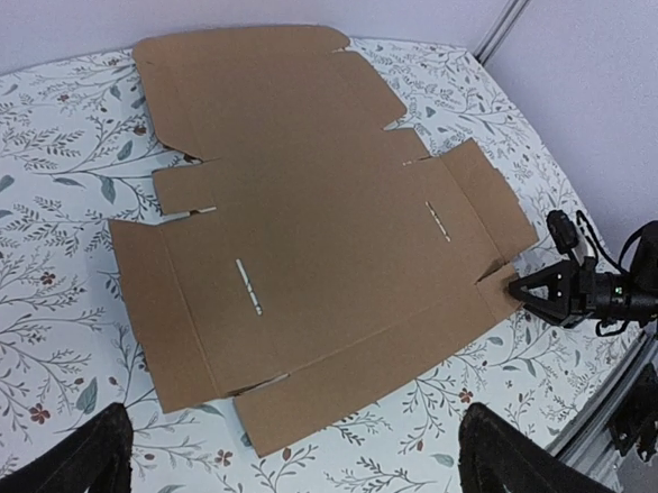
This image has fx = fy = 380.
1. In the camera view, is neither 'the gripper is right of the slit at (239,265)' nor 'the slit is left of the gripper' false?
yes
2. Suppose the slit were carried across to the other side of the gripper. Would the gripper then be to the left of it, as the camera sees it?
yes
